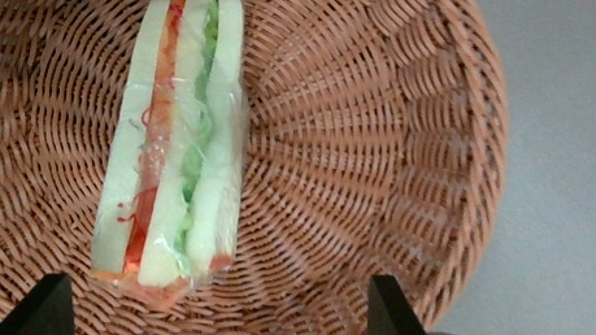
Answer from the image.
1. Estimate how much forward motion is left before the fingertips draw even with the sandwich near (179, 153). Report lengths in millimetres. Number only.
42
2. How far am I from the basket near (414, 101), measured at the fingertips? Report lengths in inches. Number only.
6.0
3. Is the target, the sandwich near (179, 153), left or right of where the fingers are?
left
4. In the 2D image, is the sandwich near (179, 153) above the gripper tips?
yes
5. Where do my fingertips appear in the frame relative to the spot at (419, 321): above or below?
above
